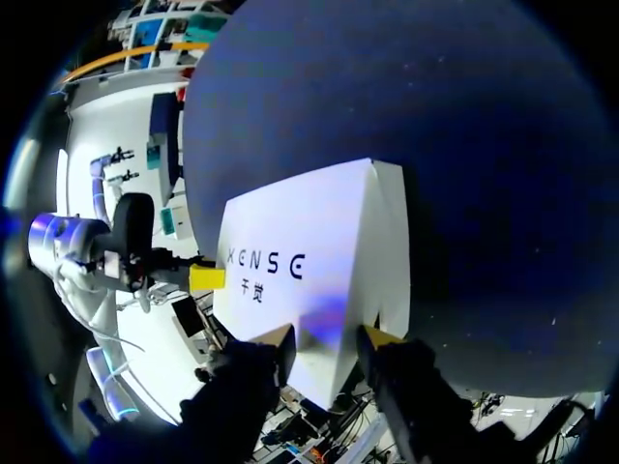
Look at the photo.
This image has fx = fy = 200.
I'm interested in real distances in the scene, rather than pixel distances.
Q1. Next, the distance between pixel 167,361 and pixel 268,250.
A1. 3.693 m

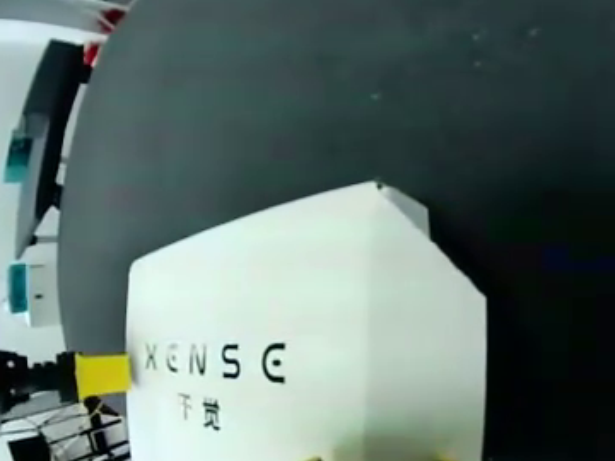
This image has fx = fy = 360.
Q2. Next, the distance between pixel 571,408 and pixel 409,432.
A2. 0.072 m

